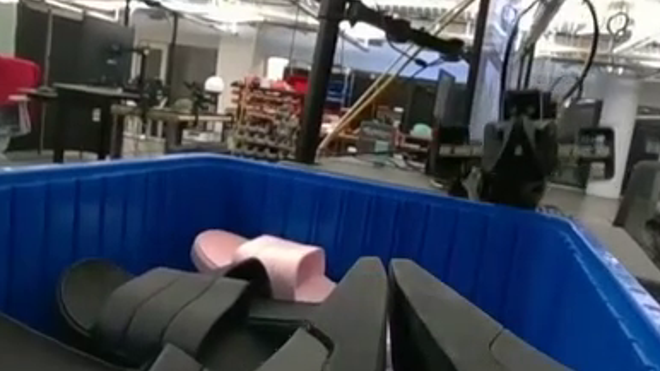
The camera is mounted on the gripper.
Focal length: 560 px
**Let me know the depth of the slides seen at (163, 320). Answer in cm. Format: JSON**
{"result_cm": 34.6}

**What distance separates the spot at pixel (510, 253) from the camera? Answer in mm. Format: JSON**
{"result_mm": 570}

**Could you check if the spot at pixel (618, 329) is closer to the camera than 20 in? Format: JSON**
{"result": true}

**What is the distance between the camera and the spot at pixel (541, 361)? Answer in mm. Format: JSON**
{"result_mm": 65}

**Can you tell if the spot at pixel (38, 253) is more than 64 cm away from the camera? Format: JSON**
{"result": false}

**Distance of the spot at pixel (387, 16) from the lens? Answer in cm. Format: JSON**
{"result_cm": 123.8}

